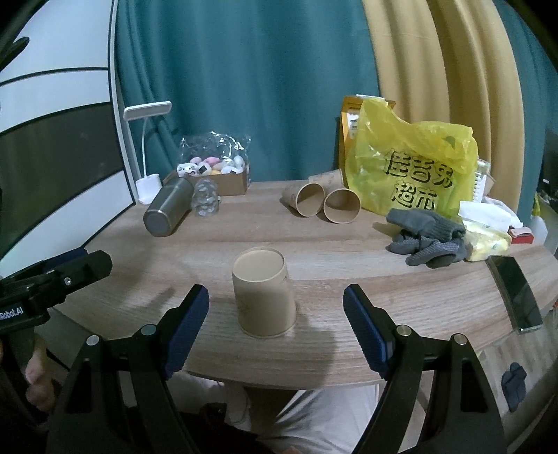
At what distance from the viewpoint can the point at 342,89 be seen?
19.75 inches

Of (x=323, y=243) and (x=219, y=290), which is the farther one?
(x=323, y=243)

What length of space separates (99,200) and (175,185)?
27.6 cm

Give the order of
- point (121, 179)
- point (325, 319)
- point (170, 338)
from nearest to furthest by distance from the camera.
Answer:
point (170, 338), point (325, 319), point (121, 179)

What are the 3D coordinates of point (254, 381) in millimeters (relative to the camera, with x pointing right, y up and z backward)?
(-20, -147, -168)

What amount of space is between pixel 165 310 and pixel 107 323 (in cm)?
10.3

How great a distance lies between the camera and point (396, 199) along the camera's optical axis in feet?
1.291

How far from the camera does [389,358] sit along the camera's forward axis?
2.45 inches

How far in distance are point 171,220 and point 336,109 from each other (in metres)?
0.517

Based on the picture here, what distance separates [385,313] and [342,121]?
538mm

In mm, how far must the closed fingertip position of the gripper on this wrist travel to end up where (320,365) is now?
118

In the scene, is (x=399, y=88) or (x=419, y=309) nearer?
(x=419, y=309)

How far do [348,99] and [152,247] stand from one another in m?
0.565

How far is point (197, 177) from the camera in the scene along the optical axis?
0.550 meters

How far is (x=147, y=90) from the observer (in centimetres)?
48.1

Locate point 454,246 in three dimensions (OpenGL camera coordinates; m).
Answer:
(0.261, -0.026, -0.233)

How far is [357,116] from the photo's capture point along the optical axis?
1.600 ft

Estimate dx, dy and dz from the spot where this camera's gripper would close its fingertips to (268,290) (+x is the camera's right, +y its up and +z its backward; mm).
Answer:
(-8, -18, -58)

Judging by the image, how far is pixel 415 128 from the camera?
0.303 meters

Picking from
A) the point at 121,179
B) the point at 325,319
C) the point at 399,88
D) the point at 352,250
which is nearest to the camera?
the point at 325,319

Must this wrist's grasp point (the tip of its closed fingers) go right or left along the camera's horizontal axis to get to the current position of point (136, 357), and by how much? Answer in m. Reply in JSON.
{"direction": "left", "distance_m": 0.051}

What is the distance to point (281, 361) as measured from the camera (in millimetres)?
187

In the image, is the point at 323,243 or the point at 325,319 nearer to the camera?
the point at 325,319

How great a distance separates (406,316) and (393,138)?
0.345 meters

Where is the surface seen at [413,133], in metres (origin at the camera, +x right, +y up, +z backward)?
(0.256, 0.176, -0.310)

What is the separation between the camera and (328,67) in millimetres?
468

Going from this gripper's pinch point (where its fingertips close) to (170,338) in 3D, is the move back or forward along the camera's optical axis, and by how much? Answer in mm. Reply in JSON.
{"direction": "back", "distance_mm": 61}
